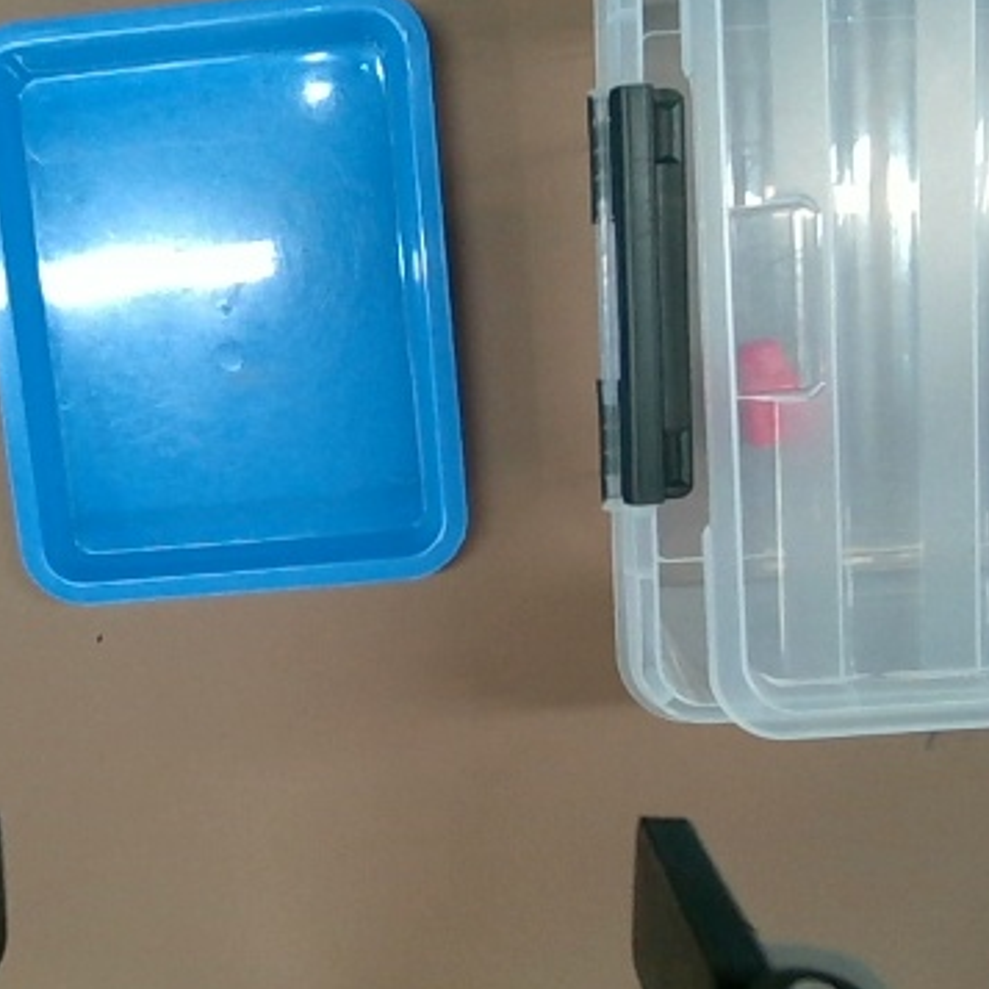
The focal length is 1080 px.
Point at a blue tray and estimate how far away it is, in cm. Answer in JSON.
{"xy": [206, 178], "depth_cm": 62.5}
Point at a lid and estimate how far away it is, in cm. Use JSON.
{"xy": [951, 26], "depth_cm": 46.3}
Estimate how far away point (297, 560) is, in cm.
63.8
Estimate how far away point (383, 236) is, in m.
0.627
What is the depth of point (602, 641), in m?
0.658
